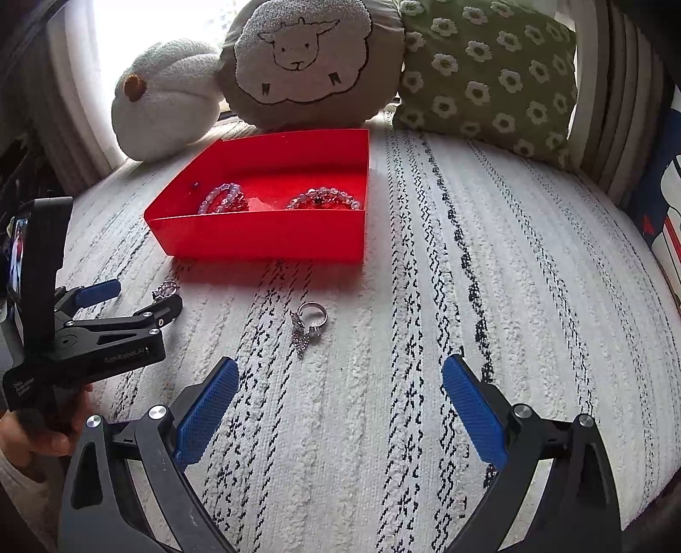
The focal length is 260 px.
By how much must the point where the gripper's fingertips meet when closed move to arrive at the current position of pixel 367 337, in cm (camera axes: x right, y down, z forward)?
(1.8, 0.0, 4.3)

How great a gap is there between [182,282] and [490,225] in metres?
0.312

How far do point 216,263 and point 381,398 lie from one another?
184mm

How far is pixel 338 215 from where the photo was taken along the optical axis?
0.571ft

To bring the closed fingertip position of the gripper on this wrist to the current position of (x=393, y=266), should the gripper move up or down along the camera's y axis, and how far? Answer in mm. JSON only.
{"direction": "up", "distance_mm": 50}

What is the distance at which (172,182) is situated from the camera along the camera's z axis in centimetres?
21.9

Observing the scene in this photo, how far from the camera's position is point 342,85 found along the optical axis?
344 mm

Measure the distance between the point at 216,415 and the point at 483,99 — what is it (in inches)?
20.57

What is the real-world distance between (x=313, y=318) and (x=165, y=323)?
11.5 centimetres

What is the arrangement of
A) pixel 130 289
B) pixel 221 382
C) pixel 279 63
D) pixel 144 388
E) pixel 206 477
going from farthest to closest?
pixel 279 63 > pixel 130 289 > pixel 144 388 > pixel 206 477 > pixel 221 382

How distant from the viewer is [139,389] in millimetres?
147

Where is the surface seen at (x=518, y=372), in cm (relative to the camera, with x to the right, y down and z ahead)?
(12.5, 6.3, 14.3)

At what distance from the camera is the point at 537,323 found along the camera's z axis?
0.164 m

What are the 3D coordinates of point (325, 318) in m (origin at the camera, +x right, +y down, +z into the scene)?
(-0.009, 0.024, 0.176)

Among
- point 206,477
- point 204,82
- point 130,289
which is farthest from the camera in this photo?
point 204,82

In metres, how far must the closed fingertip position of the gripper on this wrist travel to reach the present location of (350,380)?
0.034

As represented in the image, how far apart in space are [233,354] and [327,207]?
170 mm

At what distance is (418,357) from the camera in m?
0.160

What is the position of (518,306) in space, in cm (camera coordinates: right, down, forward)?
(14.6, 1.9, 17.6)

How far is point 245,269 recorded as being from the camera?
0.217 metres

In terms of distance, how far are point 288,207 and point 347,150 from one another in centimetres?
11.8

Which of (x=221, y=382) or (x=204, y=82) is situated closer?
(x=221, y=382)

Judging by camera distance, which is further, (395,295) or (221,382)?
(395,295)

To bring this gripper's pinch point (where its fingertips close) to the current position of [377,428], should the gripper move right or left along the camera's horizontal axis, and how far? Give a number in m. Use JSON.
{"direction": "right", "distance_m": 0.021}

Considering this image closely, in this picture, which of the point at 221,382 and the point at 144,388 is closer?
the point at 221,382

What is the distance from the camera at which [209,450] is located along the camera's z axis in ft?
0.410

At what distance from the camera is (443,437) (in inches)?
4.93
